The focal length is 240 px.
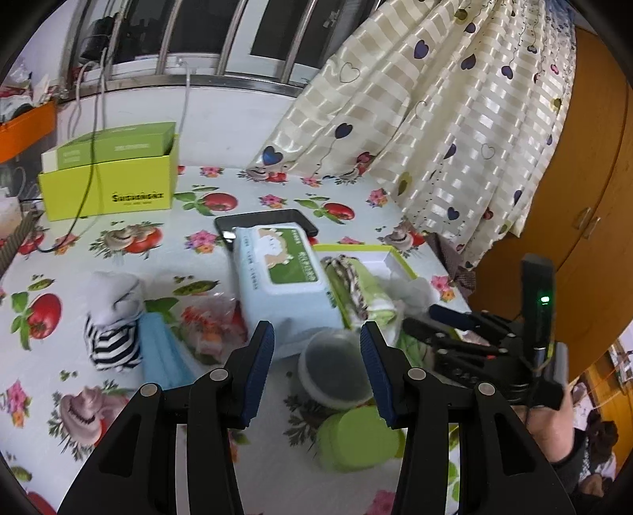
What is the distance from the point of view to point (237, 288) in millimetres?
264

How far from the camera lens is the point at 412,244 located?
16.38 inches

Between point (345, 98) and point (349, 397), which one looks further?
point (345, 98)

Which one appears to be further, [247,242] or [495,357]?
[247,242]

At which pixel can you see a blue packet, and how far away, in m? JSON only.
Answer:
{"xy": [158, 348], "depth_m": 0.153}

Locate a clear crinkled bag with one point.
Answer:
(213, 321)

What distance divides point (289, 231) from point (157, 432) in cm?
22.8

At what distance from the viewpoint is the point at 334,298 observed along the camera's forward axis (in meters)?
0.22

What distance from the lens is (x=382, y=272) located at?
37.4cm

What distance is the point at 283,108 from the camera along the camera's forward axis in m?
0.42

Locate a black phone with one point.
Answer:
[269, 222]

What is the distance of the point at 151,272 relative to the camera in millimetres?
236

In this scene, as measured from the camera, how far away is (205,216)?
34.2cm

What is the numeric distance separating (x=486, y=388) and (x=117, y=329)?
0.774 ft

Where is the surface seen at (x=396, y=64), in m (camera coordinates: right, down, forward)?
(0.155, -0.382, 0.324)

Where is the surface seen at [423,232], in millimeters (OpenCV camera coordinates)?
(372, -114, 769)

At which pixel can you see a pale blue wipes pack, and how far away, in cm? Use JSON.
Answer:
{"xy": [277, 277], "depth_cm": 20.9}

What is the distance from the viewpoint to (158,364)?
0.14 m

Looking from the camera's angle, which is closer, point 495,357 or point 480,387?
point 480,387

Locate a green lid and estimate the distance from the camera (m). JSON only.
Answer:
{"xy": [356, 435], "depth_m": 0.137}

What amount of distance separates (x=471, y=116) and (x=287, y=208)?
585mm

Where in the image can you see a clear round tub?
(336,368)
